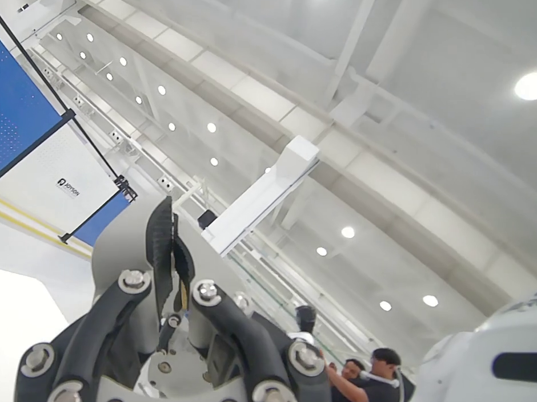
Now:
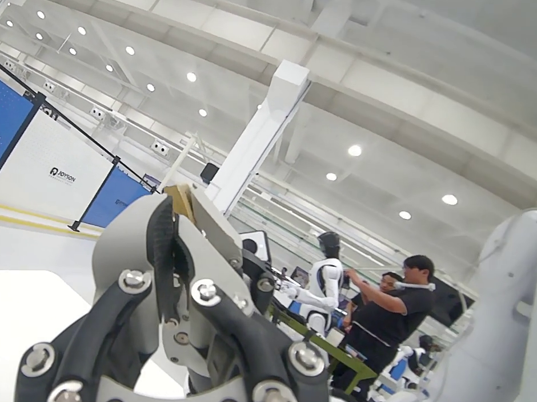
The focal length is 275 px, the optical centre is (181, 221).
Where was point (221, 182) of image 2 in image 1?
[216, 231]
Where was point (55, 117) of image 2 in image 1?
[75, 130]
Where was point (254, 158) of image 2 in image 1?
[252, 216]
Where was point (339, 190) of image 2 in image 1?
[326, 266]
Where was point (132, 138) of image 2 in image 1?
[142, 168]
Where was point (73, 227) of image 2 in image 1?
[63, 239]
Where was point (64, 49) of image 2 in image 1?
[102, 72]
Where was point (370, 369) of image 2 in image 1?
out of view
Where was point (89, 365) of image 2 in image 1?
on the gripper
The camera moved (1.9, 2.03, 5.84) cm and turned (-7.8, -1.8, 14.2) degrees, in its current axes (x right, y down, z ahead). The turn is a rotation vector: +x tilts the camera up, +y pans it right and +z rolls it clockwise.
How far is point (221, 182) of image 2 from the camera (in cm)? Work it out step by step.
Same point in image 1: (216, 231)
Lens distortion: small
Corrected for the turn = (216, 231) rotated by (7.8, 1.8, -14.2) degrees = (222, 184)
Parallax in y = 184 - 182 = 2 px, too small to triangulate
Estimated depth ≈ 508.1 cm
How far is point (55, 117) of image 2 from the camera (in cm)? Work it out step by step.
Same point in image 1: (75, 130)
Lens distortion: small
Corrected for the turn = (75, 130) rotated by (7.8, 1.8, -14.2) degrees = (55, 118)
Parallax in y = 118 - 117 = 1 px, too small to triangulate
Estimated depth ≈ 271.4 cm
